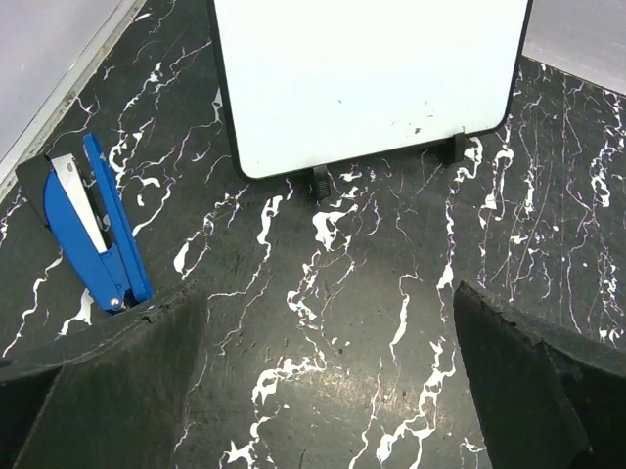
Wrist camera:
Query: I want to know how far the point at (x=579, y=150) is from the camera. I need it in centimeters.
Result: 50.5 cm
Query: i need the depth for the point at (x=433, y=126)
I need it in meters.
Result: 0.415 m
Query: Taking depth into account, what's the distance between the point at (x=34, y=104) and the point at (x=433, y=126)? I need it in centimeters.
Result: 37.6 cm
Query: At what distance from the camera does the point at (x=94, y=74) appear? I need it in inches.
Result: 16.4 in
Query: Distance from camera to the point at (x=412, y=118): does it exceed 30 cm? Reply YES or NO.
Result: YES
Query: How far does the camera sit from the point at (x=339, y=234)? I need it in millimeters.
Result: 397 mm
